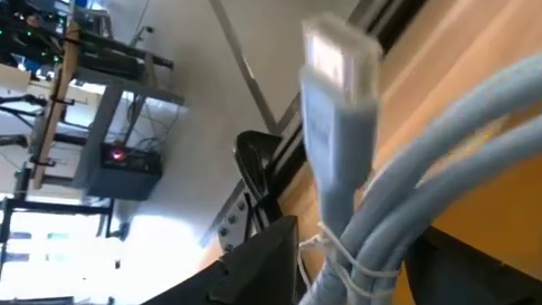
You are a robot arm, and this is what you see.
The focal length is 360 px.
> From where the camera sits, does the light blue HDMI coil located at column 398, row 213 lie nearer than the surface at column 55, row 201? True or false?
true
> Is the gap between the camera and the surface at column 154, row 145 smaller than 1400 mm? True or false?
false
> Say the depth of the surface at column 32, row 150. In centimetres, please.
about 310.2 cm
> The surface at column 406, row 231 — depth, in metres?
about 0.082 m
